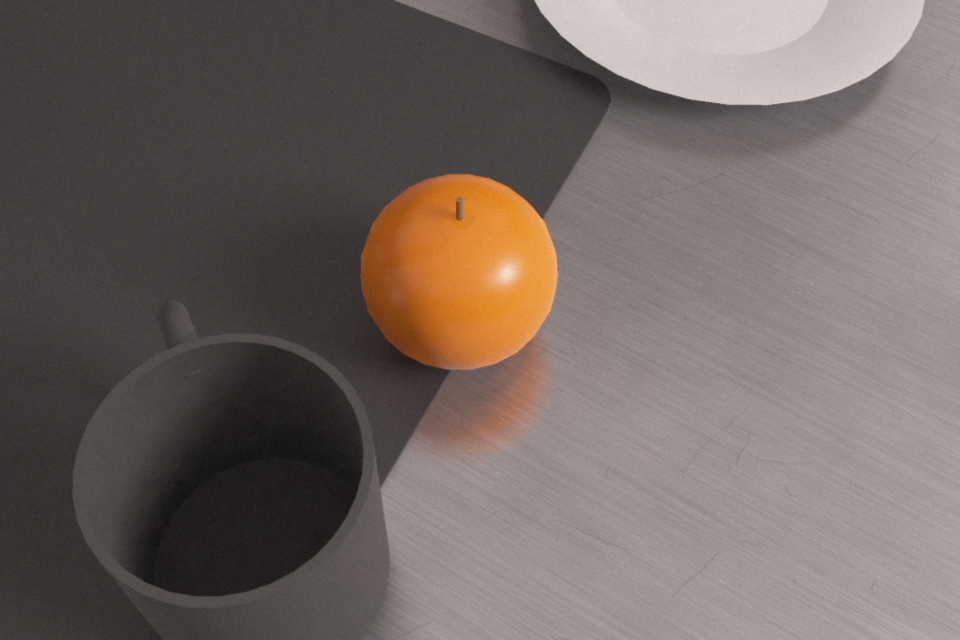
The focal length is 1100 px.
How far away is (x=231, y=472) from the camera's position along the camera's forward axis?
1.297 feet

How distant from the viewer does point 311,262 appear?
0.449m

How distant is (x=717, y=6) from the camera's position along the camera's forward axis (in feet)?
1.730

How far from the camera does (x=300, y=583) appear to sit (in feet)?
0.957

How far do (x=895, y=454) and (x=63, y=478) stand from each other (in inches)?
12.09

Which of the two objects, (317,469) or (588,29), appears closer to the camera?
(317,469)

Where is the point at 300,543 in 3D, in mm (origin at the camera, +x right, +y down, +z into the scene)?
(-63, 78, 382)

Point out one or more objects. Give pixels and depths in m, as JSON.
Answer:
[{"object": "mug", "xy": [236, 491], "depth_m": 0.392}]

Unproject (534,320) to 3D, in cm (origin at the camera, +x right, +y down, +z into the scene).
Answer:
(1.9, 0.0, 39.1)

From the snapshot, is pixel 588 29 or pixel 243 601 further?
pixel 588 29

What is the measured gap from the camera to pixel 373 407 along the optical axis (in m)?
0.415

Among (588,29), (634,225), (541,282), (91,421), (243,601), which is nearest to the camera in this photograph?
(243,601)

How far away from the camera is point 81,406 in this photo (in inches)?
16.25

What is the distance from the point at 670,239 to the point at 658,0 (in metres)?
0.138

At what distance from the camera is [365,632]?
1.212ft

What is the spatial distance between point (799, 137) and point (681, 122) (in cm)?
5.3

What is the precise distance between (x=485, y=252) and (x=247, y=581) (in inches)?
5.46

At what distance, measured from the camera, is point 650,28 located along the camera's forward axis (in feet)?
1.701
